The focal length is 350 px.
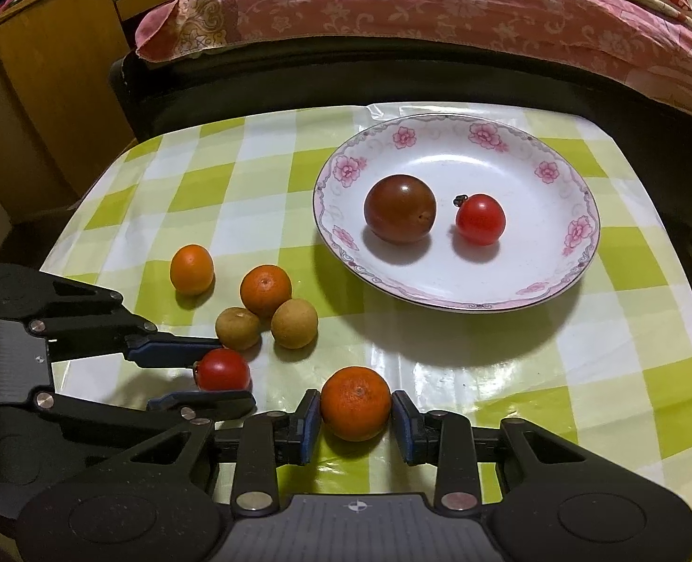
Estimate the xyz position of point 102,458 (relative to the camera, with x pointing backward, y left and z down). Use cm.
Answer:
(-8.3, 8.2, 5.6)

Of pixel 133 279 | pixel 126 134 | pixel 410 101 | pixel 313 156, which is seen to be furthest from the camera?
pixel 126 134

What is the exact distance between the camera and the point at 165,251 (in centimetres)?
24.5

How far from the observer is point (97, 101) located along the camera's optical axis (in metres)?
0.570

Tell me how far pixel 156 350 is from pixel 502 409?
0.571 feet

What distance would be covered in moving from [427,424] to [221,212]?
0.227 metres

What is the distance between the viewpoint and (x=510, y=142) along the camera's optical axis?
0.233 m

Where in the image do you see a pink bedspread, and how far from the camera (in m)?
(404, 16), 0.255 m

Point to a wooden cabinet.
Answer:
(51, 91)

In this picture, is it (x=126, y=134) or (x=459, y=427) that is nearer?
(x=459, y=427)

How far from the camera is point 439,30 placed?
26.0cm

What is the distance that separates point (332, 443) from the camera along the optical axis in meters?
0.156

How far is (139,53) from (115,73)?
4.1 cm

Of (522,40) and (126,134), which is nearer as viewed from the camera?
(522,40)

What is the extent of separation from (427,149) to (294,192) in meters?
0.108

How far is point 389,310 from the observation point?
0.640 ft

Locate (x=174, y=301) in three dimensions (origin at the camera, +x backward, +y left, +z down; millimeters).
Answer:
(-219, 118, 12)

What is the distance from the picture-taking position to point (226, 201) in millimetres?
269

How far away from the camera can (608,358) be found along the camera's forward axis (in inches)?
6.06
